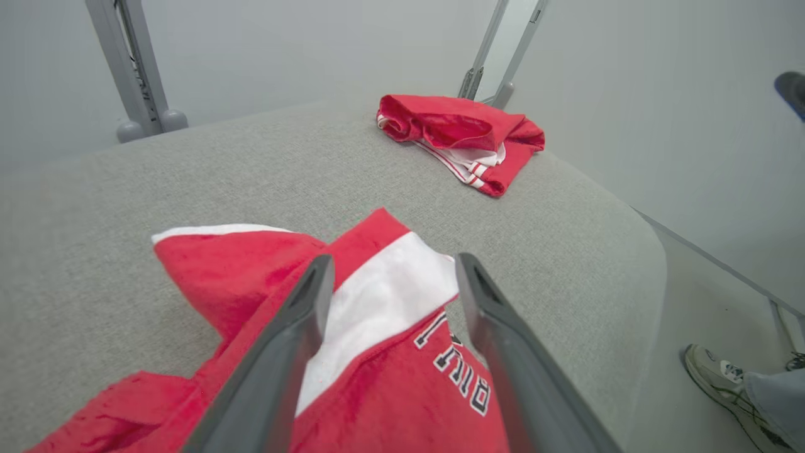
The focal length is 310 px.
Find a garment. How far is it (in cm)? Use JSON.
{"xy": [482, 140], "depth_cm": 34.8}
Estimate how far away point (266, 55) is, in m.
0.60
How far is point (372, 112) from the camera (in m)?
0.43
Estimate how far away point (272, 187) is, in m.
0.27
